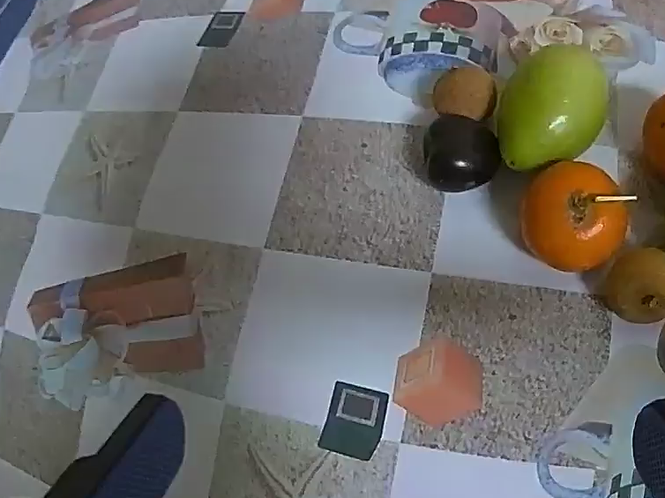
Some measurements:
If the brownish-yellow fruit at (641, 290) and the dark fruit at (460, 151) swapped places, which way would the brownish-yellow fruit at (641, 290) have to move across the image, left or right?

left

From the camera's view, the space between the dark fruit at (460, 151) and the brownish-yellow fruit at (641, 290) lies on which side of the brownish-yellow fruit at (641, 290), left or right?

left

